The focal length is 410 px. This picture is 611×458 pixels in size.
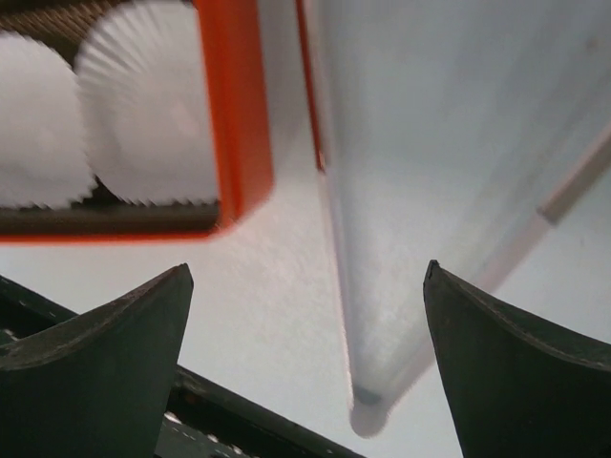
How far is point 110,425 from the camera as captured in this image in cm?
9.0

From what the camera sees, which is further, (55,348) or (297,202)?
(297,202)

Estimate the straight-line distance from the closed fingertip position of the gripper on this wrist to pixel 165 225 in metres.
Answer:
0.066

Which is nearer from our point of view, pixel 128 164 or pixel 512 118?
pixel 512 118

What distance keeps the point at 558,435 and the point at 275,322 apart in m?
0.180

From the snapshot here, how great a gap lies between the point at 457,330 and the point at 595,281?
12.5 cm

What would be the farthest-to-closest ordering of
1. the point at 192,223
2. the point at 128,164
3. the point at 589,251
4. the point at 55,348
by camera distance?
the point at 128,164
the point at 589,251
the point at 192,223
the point at 55,348

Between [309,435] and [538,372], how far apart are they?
21.6 cm

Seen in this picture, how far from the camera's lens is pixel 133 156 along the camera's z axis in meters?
0.212

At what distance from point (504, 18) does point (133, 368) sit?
0.187 m

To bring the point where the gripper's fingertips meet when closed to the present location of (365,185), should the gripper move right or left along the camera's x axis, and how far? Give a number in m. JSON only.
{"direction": "right", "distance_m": 0.029}

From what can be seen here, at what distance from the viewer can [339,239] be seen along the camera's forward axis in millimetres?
214

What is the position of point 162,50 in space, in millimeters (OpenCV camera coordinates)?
(-65, -82, 188)

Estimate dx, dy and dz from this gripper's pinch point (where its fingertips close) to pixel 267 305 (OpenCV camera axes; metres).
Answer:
(-0.022, 0.027, 0.086)

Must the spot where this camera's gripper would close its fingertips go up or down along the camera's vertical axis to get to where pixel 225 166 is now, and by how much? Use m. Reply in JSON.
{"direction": "up", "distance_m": 0.041}

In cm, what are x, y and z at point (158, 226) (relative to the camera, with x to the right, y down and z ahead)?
(-6.2, -0.1, 17.3)

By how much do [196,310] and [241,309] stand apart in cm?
2.9

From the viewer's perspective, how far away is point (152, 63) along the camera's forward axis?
0.631ft

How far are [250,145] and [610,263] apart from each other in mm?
175

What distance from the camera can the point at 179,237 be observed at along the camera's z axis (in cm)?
16.6

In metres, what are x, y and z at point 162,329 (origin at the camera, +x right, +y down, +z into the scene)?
(-0.042, 0.029, 0.120)

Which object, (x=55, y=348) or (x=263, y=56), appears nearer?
(x=55, y=348)

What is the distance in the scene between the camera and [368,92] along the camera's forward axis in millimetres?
188

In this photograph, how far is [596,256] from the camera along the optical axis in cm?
19.0

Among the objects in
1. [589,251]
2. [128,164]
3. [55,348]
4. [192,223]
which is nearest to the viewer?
[55,348]

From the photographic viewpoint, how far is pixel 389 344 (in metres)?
0.227

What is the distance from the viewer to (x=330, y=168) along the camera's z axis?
202 mm
